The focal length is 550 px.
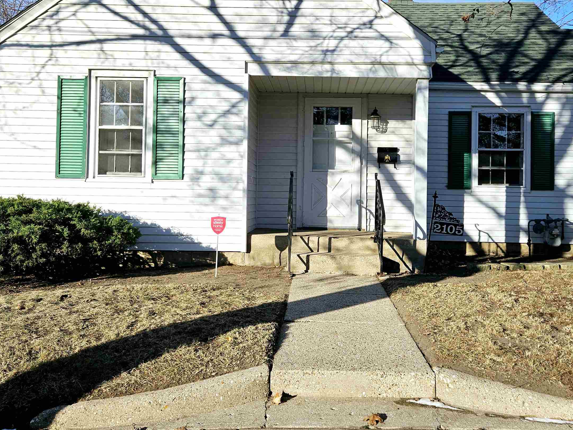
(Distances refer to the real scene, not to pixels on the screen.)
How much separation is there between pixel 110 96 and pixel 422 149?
5177mm

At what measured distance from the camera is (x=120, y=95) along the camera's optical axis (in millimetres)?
9211

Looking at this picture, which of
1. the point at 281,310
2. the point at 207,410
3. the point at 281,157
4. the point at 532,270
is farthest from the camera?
the point at 281,157

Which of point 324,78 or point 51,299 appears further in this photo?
point 324,78

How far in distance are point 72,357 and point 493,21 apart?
451 inches

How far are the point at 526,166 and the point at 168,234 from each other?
6591 millimetres

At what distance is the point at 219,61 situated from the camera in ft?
29.4

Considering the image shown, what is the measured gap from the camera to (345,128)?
1026 cm

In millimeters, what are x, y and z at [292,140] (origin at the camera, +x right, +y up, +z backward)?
(110, 1380, -10251)

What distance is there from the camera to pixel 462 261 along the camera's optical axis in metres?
9.94

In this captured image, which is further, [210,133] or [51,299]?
[210,133]

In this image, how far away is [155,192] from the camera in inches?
360

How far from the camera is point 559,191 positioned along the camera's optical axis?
33.1 feet

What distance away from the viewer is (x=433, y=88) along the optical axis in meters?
10.1

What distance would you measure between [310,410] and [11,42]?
316 inches

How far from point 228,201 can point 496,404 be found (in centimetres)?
587

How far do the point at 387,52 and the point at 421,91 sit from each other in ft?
2.75

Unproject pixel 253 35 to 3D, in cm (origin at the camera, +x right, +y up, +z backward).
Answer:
(-53, 291, -890)

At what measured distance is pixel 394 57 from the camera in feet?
28.6

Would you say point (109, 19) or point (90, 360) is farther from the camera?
point (109, 19)

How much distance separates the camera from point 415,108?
9.74 m

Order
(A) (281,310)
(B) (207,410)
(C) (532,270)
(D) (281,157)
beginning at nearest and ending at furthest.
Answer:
(B) (207,410), (A) (281,310), (C) (532,270), (D) (281,157)

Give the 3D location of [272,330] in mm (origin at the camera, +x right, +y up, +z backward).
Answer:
(-124, -1082, -5306)
